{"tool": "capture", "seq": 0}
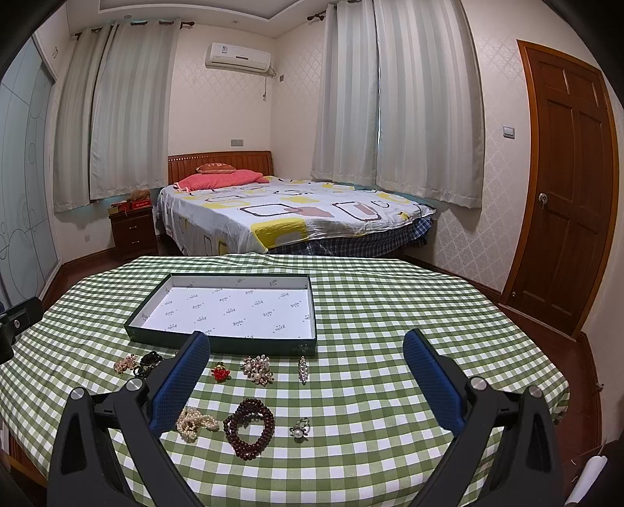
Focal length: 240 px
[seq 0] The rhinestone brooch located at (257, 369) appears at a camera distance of 30.2 cm.
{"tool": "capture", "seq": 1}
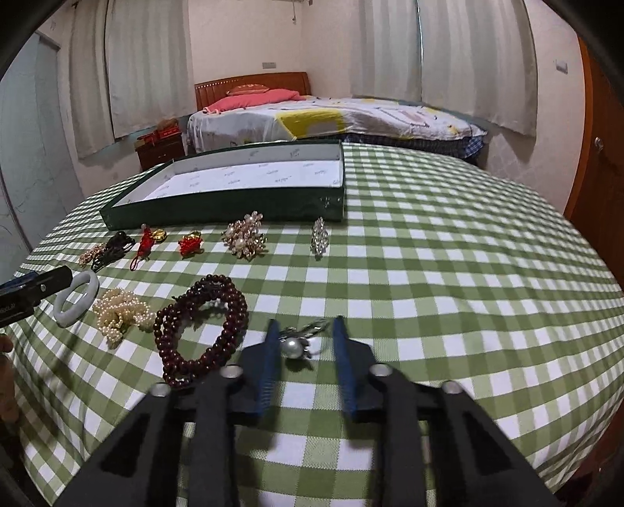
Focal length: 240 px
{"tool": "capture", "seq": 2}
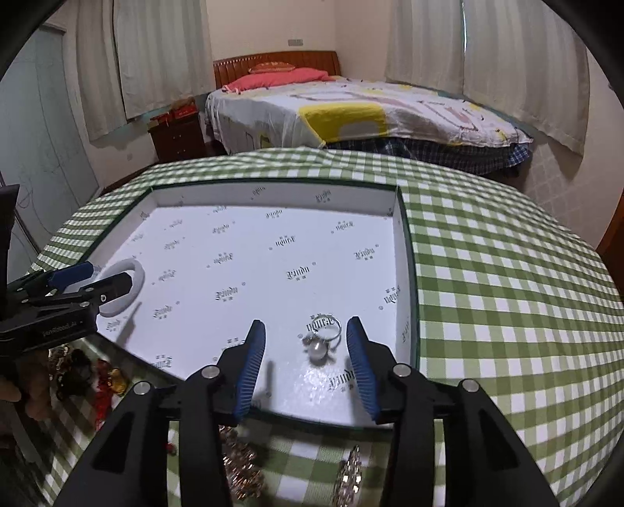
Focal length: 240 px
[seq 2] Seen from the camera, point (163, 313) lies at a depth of 17.2 cm.
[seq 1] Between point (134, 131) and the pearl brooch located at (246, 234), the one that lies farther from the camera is point (134, 131).
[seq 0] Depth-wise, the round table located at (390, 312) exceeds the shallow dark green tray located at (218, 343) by 12.2 cm.
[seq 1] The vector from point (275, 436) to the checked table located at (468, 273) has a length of 17.3 cm.
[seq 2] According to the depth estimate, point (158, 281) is 19.7 cm from the camera.
